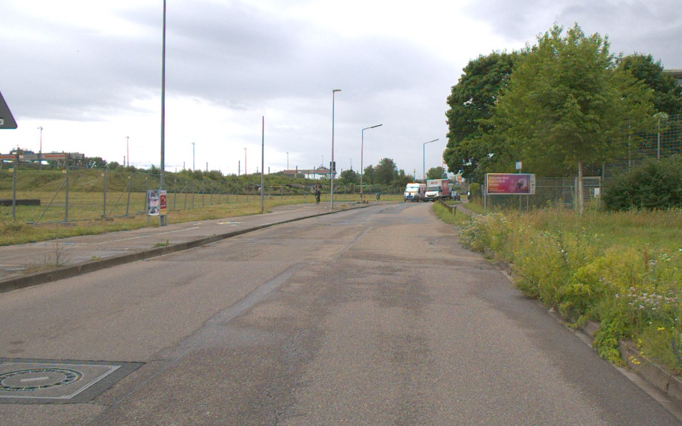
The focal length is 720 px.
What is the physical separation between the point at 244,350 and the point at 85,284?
5264 mm

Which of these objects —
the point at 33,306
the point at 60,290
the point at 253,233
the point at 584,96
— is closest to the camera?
the point at 33,306

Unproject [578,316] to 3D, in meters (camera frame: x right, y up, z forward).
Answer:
(2.82, -1.17, 8.51)

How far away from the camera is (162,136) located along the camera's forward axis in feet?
86.2

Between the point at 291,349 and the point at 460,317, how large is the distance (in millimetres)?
2584

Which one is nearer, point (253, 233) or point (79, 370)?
point (79, 370)

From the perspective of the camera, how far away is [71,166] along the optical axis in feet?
84.3

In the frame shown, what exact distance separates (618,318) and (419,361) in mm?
2135

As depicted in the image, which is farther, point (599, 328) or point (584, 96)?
point (584, 96)

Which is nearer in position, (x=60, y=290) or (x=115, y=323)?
(x=115, y=323)

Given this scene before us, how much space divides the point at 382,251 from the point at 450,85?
54060 millimetres

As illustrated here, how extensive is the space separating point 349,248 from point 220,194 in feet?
143

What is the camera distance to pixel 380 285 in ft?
37.4

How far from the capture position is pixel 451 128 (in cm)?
6851

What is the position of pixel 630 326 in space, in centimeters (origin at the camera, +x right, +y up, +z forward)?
(282, -106, 697)

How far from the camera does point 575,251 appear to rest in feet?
33.1

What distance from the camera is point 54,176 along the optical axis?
2427 centimetres

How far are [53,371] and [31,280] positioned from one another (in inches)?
228

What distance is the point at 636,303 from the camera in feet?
23.0

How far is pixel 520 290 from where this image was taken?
11012mm

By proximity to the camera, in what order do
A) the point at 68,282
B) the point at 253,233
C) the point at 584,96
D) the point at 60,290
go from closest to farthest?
the point at 60,290 → the point at 68,282 → the point at 253,233 → the point at 584,96

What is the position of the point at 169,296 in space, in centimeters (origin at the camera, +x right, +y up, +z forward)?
(-232, -108, 1000)

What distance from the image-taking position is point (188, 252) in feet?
56.4
